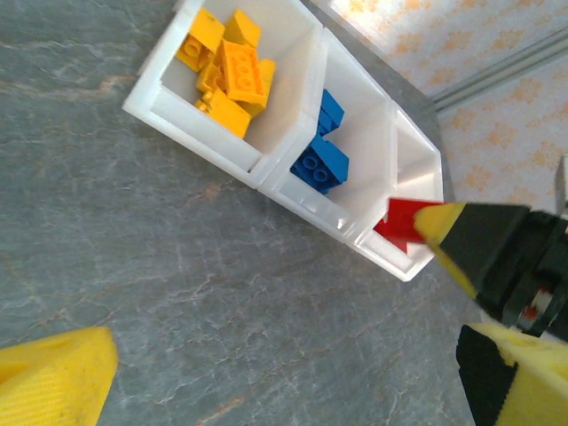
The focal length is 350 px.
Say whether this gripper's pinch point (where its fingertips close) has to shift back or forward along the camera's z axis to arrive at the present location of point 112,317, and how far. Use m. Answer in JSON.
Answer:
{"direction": "forward", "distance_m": 0.129}

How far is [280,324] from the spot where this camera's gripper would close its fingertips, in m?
0.229

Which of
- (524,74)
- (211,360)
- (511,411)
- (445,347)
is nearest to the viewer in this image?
(511,411)

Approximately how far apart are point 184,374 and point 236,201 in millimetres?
146

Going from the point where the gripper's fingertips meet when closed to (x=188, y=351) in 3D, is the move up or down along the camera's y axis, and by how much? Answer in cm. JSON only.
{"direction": "down", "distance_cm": 6.4}

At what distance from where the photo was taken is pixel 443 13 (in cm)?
59.0

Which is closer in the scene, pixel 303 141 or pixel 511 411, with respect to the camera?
pixel 511 411

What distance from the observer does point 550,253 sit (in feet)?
0.615

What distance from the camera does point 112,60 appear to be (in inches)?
10.65

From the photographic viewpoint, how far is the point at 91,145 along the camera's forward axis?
0.243 m

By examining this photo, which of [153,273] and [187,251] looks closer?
[153,273]

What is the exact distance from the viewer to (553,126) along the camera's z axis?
0.637m

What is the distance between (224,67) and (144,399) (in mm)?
265

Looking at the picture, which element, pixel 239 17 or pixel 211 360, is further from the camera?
pixel 239 17

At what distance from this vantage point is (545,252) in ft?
0.628

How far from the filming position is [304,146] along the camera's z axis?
29.1 cm

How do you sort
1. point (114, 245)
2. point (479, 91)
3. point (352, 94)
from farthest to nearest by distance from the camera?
point (479, 91) → point (352, 94) → point (114, 245)

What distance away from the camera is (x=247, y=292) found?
0.298m

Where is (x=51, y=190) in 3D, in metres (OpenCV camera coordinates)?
(-0.144, -0.015, 0.218)

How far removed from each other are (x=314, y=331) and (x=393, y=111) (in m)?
0.264

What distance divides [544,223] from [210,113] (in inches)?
9.50

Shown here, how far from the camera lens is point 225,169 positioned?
0.282 meters

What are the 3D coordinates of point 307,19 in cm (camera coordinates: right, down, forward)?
(2.7, -18.9, 33.7)

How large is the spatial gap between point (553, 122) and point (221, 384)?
73.0cm

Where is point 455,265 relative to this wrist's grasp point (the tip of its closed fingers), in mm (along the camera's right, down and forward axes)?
(111, -1, 129)

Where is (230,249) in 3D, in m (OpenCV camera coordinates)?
(-0.042, 0.031, 0.298)

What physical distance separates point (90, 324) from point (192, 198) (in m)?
0.118
